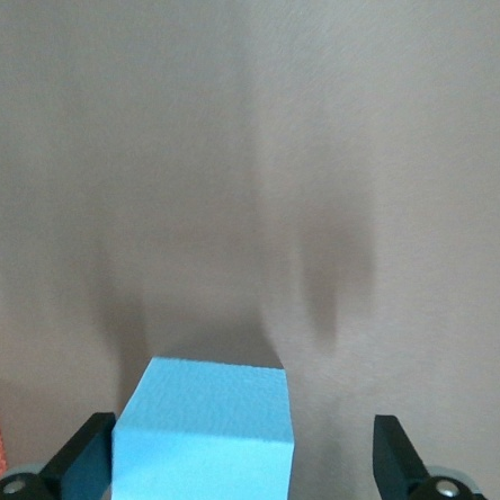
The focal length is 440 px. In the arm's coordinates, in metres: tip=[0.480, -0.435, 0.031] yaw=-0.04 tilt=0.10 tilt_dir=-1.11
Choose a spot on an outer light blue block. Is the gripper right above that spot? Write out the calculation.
Outer light blue block: pixel (204, 452)
Going straight down, the gripper lands at: (245, 440)
Offset right in the image ~ -0.012 m
Offset up in the image ~ 0.011 m (measured parallel to the ground, though from here the point appears below the landing spot)
Image right, in the arm's axes = (cos(yaw), sin(yaw)) = (cos(-0.04), sin(-0.04)) = (0.999, -0.040)
Image up, in the arm's axes = (-sin(yaw), cos(yaw)) = (0.040, 0.999)
Move = offset right * image right + offset up * image up = -0.012 * (0.999, -0.040) + 0.011 * (0.040, 0.999) = (-0.012, 0.011) m
New position = tip + move = (0.480, -0.435) + (-0.012, 0.011) = (0.468, -0.424) m
Distance to move = sqrt((-0.012)**2 + 0.011**2) = 0.016 m
Lined up (within 0.02 m)? 0.016 < 0.02, so yes
